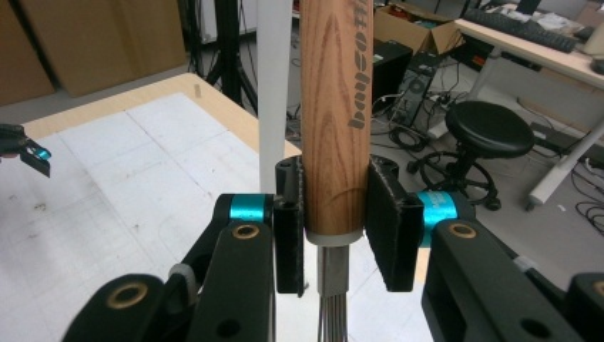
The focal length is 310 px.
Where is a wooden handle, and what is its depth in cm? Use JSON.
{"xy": [336, 24], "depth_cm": 8.7}
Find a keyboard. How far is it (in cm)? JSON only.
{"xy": [529, 32], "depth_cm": 131.0}
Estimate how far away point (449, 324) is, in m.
0.065
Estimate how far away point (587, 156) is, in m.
1.816
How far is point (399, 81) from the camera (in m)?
1.822
